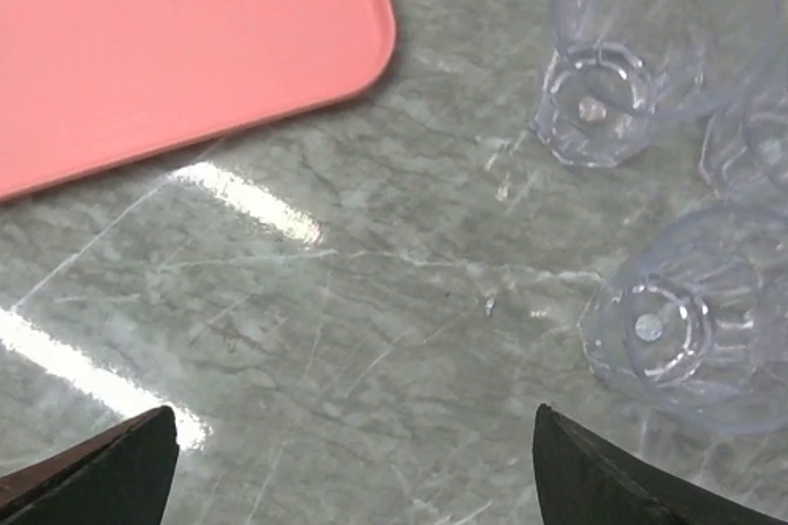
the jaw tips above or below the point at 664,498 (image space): above
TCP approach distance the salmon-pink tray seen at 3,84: 23.7 centimetres
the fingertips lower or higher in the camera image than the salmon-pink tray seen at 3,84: lower
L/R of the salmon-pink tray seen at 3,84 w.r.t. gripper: left
